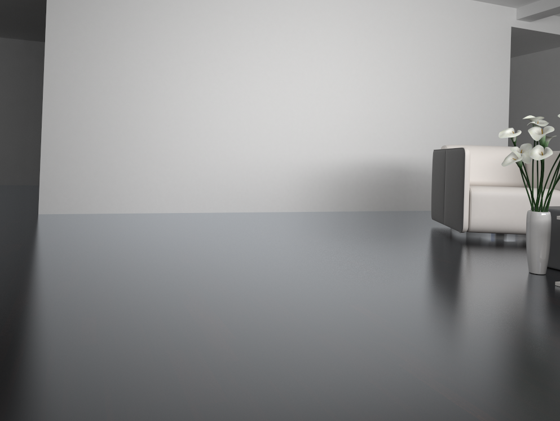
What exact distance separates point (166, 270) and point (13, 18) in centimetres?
565

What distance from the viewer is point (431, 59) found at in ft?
18.2

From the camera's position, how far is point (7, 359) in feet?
4.30

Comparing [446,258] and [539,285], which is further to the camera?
[446,258]

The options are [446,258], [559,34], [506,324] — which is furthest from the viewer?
[559,34]

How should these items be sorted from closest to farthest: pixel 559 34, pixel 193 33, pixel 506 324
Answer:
pixel 506 324, pixel 193 33, pixel 559 34

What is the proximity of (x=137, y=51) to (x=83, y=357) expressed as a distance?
3.62 metres

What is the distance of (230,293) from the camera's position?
1.99m

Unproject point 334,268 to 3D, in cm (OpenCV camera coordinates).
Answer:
(27, 28, 251)

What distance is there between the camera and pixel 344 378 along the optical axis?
127cm

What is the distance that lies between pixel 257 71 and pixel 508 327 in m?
3.69

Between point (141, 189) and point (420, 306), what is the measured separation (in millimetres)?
3217

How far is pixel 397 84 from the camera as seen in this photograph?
541cm

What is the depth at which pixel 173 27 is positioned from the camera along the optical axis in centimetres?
446

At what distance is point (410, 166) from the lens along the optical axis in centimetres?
558

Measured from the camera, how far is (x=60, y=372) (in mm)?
1250

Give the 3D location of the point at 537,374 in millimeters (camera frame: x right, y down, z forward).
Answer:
(661, 417, 1334)

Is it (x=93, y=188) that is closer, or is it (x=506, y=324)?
(x=506, y=324)

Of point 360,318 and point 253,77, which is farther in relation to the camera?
point 253,77

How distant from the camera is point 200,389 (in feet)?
3.90

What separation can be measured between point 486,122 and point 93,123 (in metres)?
4.46

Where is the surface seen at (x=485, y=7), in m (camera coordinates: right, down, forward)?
(2.48, -2.44, 5.76)

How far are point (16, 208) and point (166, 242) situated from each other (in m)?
2.35
